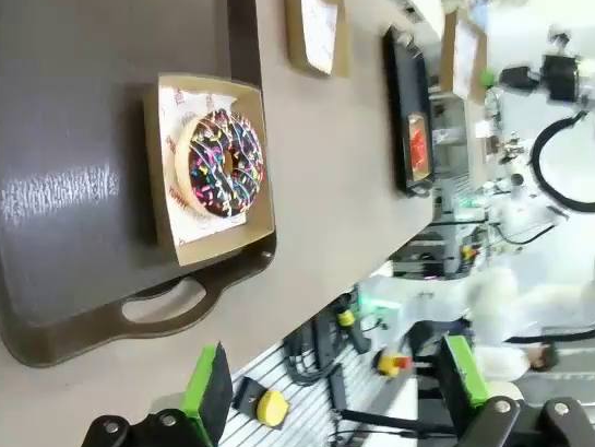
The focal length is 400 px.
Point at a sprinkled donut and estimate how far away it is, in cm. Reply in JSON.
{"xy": [218, 186], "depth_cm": 31.7}
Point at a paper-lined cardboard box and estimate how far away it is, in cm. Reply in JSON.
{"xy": [316, 9], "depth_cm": 53.8}
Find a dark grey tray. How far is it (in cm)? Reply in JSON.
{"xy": [87, 27], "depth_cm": 23.1}
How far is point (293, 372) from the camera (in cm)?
74.8
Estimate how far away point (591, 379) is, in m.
3.47
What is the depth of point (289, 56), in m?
0.48
